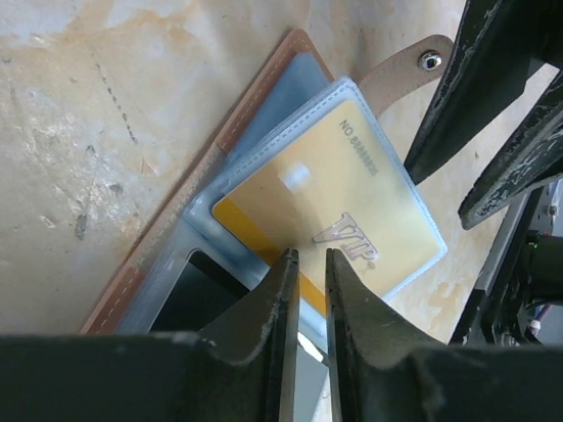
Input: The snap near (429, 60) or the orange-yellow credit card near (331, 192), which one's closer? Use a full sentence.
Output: Between the orange-yellow credit card near (331, 192) and the snap near (429, 60), the one closer to the camera is the orange-yellow credit card.
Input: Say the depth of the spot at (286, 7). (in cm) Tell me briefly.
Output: The spot at (286, 7) sits 15.8 centimeters from the camera.
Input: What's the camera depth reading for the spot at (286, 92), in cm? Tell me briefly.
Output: The depth at the spot at (286, 92) is 16.1 centimeters.
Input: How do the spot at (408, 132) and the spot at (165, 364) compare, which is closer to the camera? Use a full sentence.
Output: Weighing the spot at (408, 132) against the spot at (165, 364) for camera distance, the nearer is the spot at (165, 364).
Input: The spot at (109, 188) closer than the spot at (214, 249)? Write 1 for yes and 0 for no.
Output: 1
